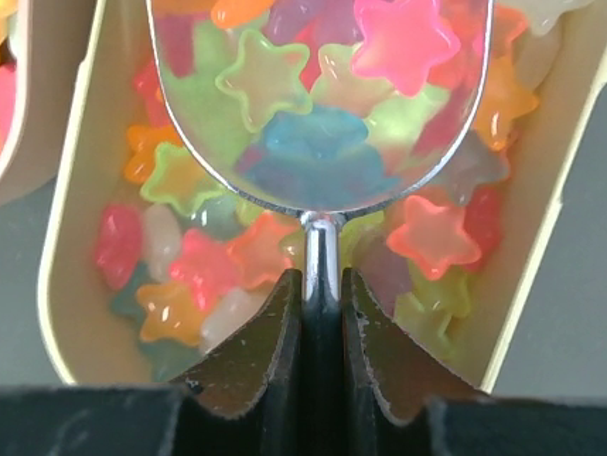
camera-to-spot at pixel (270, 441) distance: 6.8 centimeters
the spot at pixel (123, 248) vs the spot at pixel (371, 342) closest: the spot at pixel (371, 342)
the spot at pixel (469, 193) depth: 13.2 centimeters
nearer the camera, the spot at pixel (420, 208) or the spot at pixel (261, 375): the spot at pixel (261, 375)
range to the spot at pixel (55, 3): 11.5 centimeters
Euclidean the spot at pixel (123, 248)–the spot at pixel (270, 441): 9.0 centimeters
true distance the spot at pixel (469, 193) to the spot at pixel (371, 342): 5.3 centimeters
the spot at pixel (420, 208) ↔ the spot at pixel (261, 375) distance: 6.7 centimeters
